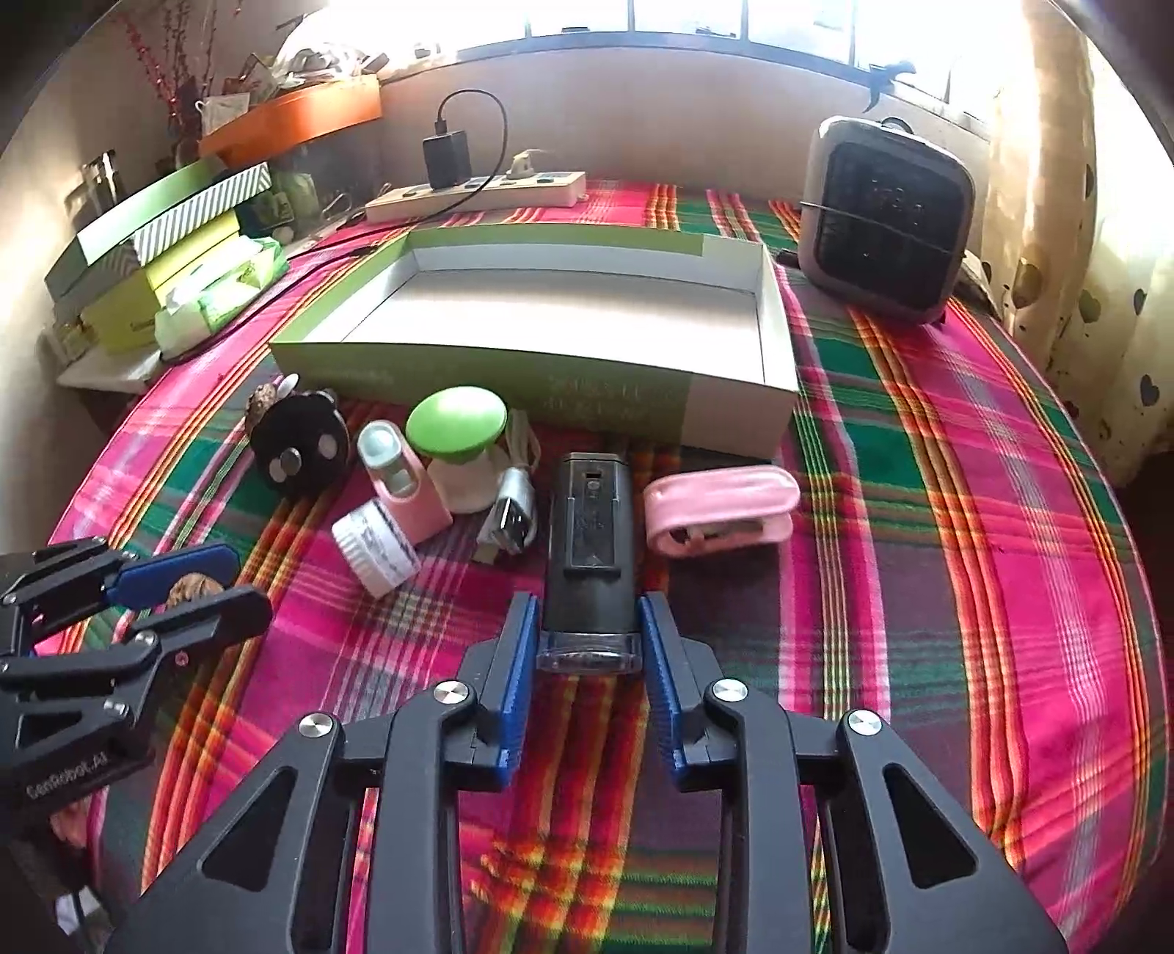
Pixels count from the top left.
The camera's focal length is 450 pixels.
If the image is cropped to the columns between its right edge and the power strip's center, is the tissue pack's center inside the crop? No.
If the power strip is to end up where the tissue pack is now, must it go right or left in the camera view? Left.
If depth keying removed only the more distant of the power strip and the tissue pack, would the tissue pack disappear from the picture? No.
